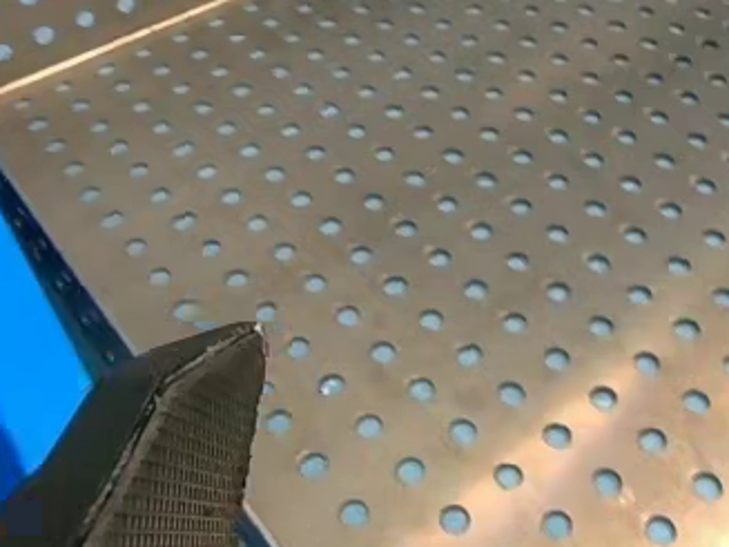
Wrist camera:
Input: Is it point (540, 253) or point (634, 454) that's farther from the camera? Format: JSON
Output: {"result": "point (540, 253)"}
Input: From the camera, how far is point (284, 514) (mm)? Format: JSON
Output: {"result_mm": 196}
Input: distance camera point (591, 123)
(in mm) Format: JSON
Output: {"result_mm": 278}
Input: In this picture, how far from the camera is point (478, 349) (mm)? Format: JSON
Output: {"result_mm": 221}
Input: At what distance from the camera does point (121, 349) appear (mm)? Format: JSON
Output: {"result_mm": 203}
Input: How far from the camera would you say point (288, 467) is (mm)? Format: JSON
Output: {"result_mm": 203}
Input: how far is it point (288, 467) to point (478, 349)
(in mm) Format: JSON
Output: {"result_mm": 54}
